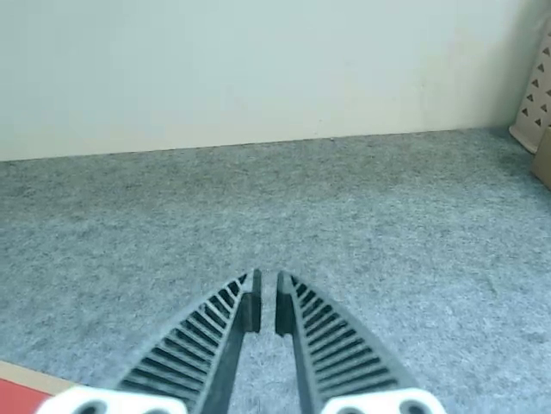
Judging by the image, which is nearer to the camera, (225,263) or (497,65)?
(225,263)

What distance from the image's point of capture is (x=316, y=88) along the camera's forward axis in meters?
0.414

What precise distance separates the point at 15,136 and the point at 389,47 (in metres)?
0.406

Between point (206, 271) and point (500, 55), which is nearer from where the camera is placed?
point (206, 271)

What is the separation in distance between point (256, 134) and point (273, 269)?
197 millimetres

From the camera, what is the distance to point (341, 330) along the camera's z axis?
0.099m

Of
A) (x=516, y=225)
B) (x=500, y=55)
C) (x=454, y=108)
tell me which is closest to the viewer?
(x=516, y=225)

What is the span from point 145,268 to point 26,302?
0.275 ft

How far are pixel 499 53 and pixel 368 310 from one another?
31.7cm

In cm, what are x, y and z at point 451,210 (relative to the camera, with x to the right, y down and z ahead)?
(14.6, 0.2, 34.3)

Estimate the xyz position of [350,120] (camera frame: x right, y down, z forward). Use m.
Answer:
(0.074, -0.099, 0.440)

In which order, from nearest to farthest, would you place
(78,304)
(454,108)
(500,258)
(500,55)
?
(78,304) < (500,258) < (500,55) < (454,108)

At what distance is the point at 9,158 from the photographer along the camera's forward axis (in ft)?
1.423

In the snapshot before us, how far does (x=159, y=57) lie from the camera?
1.256ft

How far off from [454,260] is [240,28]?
0.283 metres

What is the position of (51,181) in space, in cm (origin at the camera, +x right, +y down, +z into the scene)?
(-23.9, -2.7, 39.8)

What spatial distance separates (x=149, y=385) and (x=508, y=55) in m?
0.461

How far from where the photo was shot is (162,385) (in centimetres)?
8.4

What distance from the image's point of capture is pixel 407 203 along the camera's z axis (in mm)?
352

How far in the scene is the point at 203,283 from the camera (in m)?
0.288

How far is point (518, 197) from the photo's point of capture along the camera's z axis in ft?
1.160

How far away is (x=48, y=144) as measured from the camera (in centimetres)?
42.8

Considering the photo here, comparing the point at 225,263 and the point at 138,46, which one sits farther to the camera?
the point at 138,46
